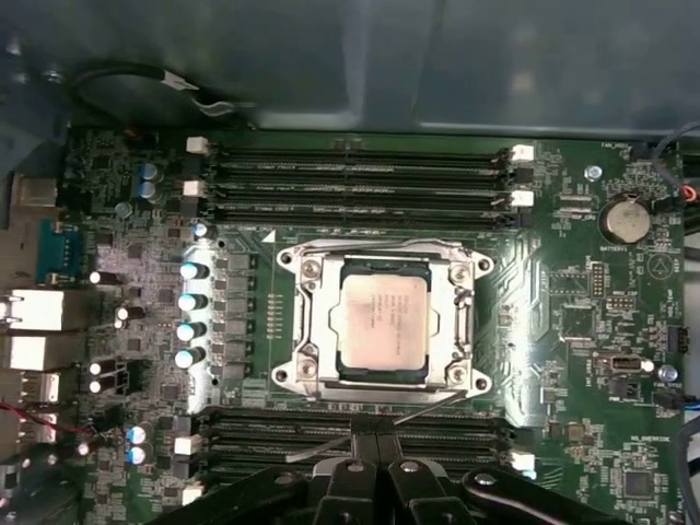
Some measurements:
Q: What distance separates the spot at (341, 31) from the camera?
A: 14 cm
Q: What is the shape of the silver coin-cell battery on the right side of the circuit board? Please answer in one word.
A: Round
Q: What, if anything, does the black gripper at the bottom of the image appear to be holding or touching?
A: The gripper appears to be at the thin metal lever beside the processor socket.
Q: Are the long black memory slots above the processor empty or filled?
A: The memory slots above the processor are empty.
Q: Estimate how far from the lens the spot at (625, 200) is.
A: 20 cm
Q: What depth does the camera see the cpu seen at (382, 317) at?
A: 20 cm
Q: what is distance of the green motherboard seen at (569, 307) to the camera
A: 21 cm
